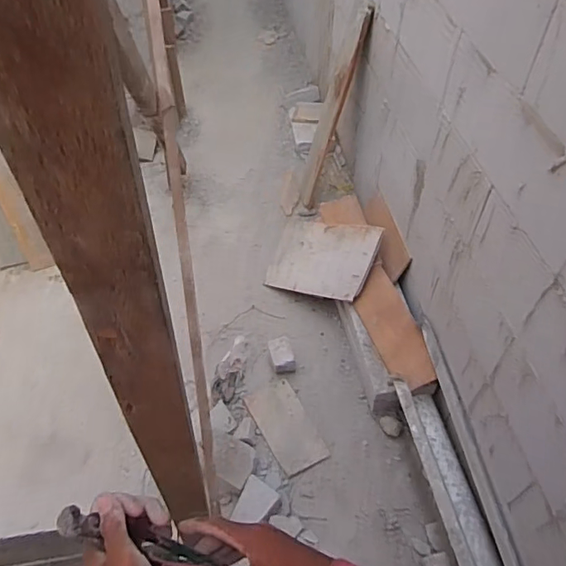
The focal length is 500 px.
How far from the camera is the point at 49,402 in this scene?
1.801 m

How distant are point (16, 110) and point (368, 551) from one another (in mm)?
1522

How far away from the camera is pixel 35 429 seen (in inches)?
69.09

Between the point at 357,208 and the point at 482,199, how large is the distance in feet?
2.848

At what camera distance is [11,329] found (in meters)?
1.954

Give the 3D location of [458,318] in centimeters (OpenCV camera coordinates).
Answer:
(49.0, 10.1, 142.8)

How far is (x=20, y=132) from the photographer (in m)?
0.268

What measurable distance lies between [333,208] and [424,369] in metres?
0.785

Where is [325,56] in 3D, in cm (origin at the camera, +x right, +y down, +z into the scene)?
(21.5, -114.6, 254.9)

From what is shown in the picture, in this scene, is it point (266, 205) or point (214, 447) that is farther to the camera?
point (266, 205)

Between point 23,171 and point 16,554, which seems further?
point 16,554

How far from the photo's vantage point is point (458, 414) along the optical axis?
1481 mm

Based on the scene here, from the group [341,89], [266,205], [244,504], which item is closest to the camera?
[244,504]

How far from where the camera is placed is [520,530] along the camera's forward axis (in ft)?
4.052

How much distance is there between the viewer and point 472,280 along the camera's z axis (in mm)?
1312

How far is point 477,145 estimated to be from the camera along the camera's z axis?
119.0 cm

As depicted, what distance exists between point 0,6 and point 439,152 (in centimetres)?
132.6

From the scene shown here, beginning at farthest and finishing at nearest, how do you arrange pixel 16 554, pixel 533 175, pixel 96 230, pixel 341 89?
pixel 341 89 > pixel 16 554 > pixel 533 175 > pixel 96 230

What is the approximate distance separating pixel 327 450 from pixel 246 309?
637 mm

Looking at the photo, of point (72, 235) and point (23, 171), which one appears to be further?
point (72, 235)

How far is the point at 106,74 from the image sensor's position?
24.9cm

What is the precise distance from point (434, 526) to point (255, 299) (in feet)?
3.300

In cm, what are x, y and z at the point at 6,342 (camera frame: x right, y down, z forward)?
(-107.1, 22.9, 192.4)
